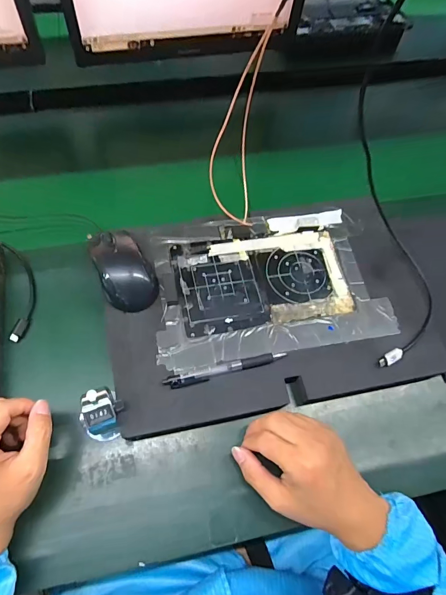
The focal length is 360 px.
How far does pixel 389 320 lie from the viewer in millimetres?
442

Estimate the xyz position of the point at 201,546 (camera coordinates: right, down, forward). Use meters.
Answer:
(-0.021, 0.247, 0.325)

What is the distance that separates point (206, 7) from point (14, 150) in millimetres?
409

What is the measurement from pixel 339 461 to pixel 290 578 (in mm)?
220

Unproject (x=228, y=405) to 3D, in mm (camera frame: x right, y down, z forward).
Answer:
(6, 117, 372)

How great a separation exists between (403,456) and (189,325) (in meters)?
0.284

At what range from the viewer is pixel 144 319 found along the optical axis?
0.409m

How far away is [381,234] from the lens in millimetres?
502

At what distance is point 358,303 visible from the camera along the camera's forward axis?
450mm

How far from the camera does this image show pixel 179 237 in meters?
0.474

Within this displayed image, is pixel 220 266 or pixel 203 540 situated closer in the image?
pixel 203 540

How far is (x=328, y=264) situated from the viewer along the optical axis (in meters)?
0.473

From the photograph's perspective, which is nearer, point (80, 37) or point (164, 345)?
point (164, 345)

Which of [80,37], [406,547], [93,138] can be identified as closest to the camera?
[406,547]

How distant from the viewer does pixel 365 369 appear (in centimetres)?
41.4

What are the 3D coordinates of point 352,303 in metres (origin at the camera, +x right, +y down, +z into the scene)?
(0.158, 0.011, 0.447)

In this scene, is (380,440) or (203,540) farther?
(380,440)

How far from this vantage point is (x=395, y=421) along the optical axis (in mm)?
411

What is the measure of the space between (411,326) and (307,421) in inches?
7.45

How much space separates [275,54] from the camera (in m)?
0.720

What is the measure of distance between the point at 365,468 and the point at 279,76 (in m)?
0.707

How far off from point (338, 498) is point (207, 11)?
2.250ft

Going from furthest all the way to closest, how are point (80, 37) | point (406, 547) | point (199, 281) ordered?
point (80, 37) → point (199, 281) → point (406, 547)
